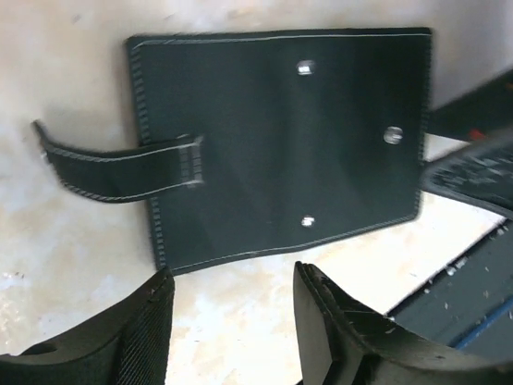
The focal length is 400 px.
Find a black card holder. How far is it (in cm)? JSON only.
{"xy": [272, 168], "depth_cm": 18.9}
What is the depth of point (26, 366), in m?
0.04
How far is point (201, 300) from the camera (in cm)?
20.8
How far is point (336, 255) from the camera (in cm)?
23.1
